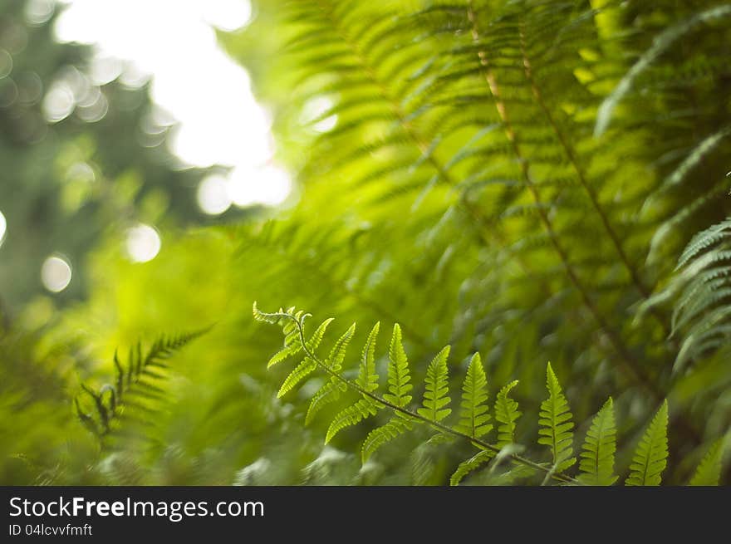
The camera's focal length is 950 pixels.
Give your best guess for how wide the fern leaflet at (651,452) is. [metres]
0.018 metres
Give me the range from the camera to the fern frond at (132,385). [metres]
0.753 metres
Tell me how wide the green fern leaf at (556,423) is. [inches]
0.7 inches
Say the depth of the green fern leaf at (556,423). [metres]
0.552 metres
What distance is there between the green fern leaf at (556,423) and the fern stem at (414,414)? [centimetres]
8.4 centimetres
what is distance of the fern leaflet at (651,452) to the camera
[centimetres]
54.4 centimetres
